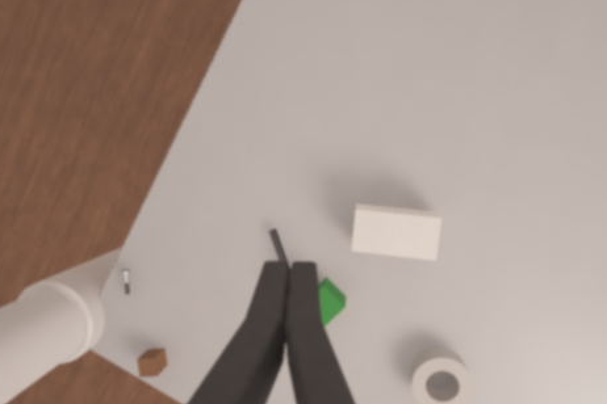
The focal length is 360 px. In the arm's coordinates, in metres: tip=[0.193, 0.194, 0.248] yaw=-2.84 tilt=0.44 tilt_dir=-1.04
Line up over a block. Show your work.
Block: pixel (396, 231)
Going straight down, the gripper lands at: (336, 196)
Offset right in the picture ≈ 0.056 m
Offset up in the picture ≈ -0.025 m
Picture right, in the arm's axes = (cos(yaw), sin(yaw)) = (cos(-2.84), sin(-2.84)) = (-0.955, -0.297)
Picture up, in the arm's axes = (-sin(yaw), cos(yaw)) = (0.297, -0.955)
Move = offset right × picture right + offset up × picture up = 0.056 × (-0.955, -0.297) + (-0.025) × (0.297, -0.955) = (-0.061, 0.007) m
Goal = tip + move = (0.193, 0.194) + (-0.061, 0.007) = (0.132, 0.201) m
Length of the move = √((-0.061)² + 0.007²) = 0.061 m
Lined up to begin with (within 0.02 m)? 0.061 ≥ 0.02, so no
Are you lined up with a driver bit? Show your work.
Driver bit: pixel (279, 247)
Going straight down, the gripper lands at: (336, 196)
Offset right in the picture ≈ -0.055 m
Offset up in the picture ≈ -0.051 m
Picture right, in the arm's axes = (cos(yaw), sin(yaw)) = (cos(-2.84), sin(-2.84)) = (-0.955, -0.297)
Picture up, in the arm's axes = (-sin(yaw), cos(yaw)) = (0.297, -0.955)
Move = offset right × picture right + offset up × picture up = -0.055 × (-0.955, -0.297) + (-0.051) × (0.297, -0.955) = (0.037, 0.065) m
Goal = tip + move = (0.193, 0.194) + (0.037, 0.065) = (0.230, 0.259) m
Length of the move = √(0.037² + 0.065²) = 0.075 m
Lined up (within 0.02 m)? 0.075 ≥ 0.02, so no
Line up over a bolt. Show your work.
Bolt: pixel (126, 280)
Going straight down, the gripper lands at: (336, 196)
Offset right in the picture ≈ -0.216 m
Offset up in the picture ≈ -0.095 m
Picture right, in the arm's axes = (cos(yaw), sin(yaw)) = (cos(-2.84), sin(-2.84)) = (-0.955, -0.297)
Picture up, in the arm's axes = (-sin(yaw), cos(yaw)) = (0.297, -0.955)
Move = offset right × picture right + offset up × picture up = -0.216 × (-0.955, -0.297) + (-0.095) × (0.297, -0.955) = (0.178, 0.155) m
Goal = tip + move = (0.193, 0.194) + (0.178, 0.155) = (0.371, 0.349) m
Length of the move = √(0.178² + 0.155²) = 0.236 m
Lined up to begin with (within 0.02 m)? 0.236 ≥ 0.02, so no
